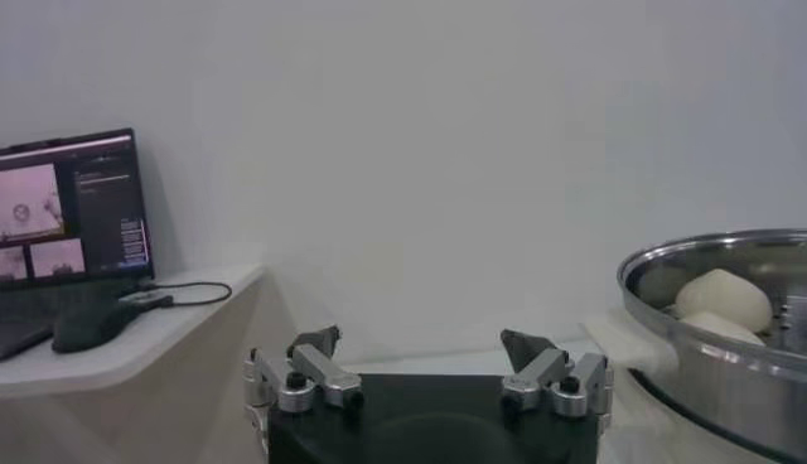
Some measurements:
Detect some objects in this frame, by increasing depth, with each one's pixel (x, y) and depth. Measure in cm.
- metal steamer pot: [754, 397], 25.8 cm
- white steamed bun: [711, 322], 33.4 cm
- white steamed bun: [737, 300], 39.3 cm
- black computer mouse: [95, 325], 45.5 cm
- black laptop: [75, 233], 68.4 cm

